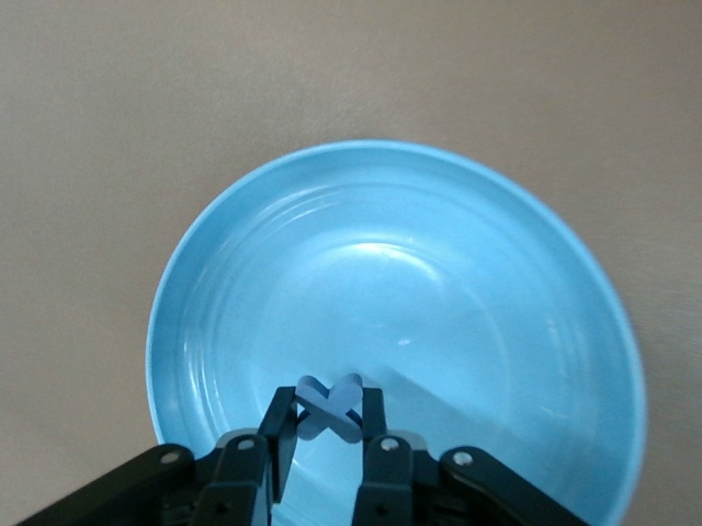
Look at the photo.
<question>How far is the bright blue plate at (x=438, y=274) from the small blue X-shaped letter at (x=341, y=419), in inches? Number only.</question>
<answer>2.7</answer>
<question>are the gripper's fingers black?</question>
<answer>yes, the gripper's fingers are black.</answer>
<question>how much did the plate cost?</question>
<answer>can't tell from the photo</answer>
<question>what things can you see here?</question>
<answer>a blue plate, a small x-shaped piece, a black gripper and a tan surface</answer>
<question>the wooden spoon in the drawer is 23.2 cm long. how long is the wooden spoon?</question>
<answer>23.2 cm</answer>
